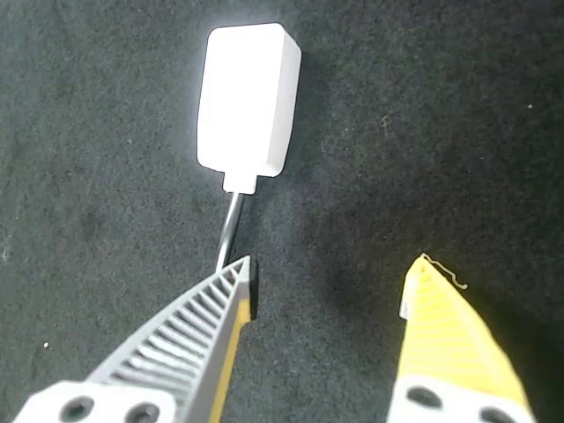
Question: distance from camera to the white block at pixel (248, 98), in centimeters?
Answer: about 13.6 centimeters

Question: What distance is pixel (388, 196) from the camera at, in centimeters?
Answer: about 13.5 centimeters

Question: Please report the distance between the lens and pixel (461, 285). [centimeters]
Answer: about 12.5 centimeters

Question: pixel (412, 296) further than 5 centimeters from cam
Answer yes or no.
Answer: yes

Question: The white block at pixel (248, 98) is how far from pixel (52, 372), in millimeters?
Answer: about 156 millimeters

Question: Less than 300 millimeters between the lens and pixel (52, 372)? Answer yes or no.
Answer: yes

